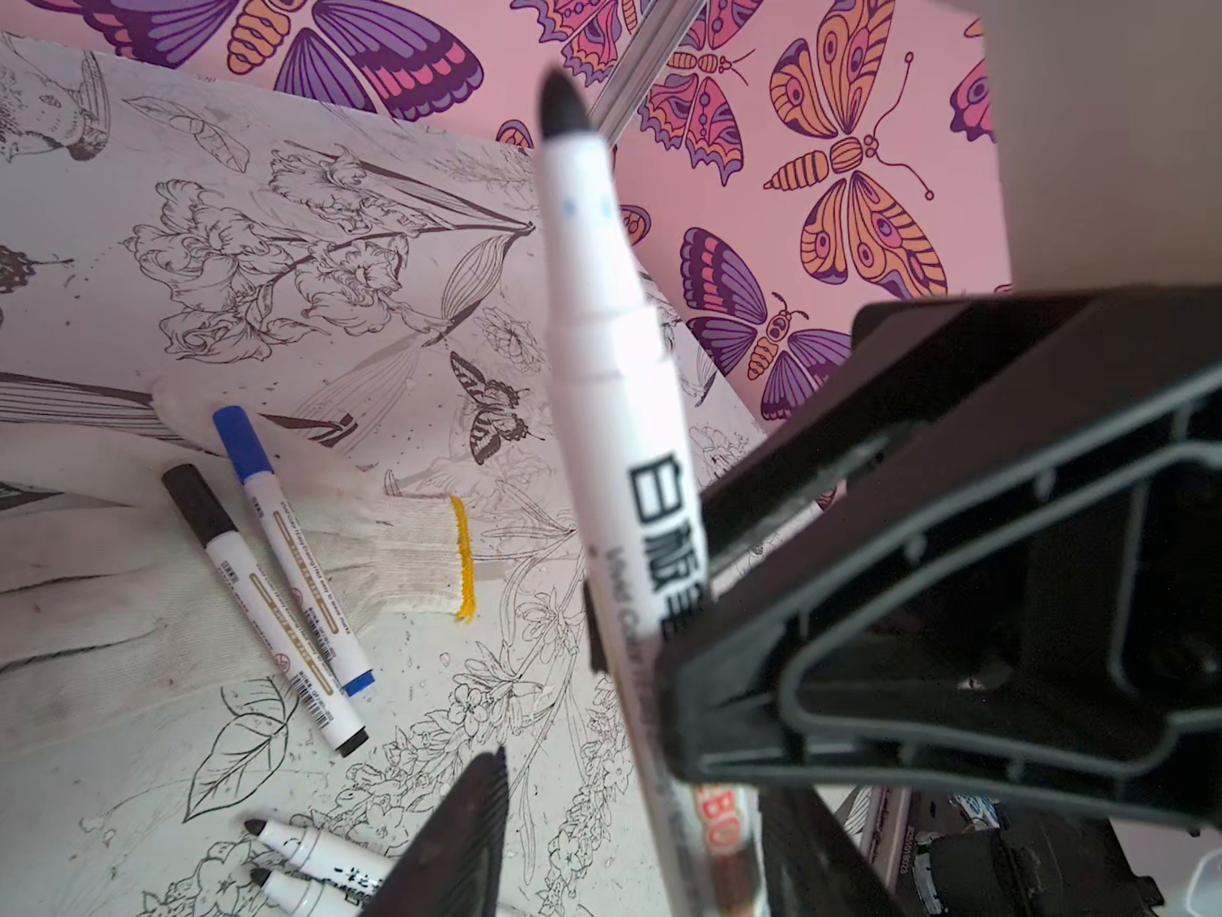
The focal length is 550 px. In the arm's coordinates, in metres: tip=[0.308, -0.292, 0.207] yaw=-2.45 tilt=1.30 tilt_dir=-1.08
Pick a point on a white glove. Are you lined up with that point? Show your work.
White glove: pixel (96, 590)
Where the gripper would land if lowered straight down: (341, 916)
Offset right in the picture ~ -0.122 m
Offset up in the picture ~ 0.084 m
Picture right, in the arm's axes = (cos(yaw), sin(yaw)) = (cos(-2.45), sin(-2.45)) = (-0.770, -0.638)
Picture up, in the arm's axes = (-sin(yaw), cos(yaw)) = (0.638, -0.770)
Move = offset right * picture right + offset up * picture up = -0.122 * (-0.770, -0.638) + 0.084 * (0.638, -0.770) = (0.148, 0.013) m
New position = tip + move = (0.308, -0.292) + (0.148, 0.013) = (0.456, -0.279) m
Distance to move = sqrt(0.148**2 + 0.013**2) = 0.149 m
Lined up (within 0.02 m)? 0.149 >= 0.02, so no
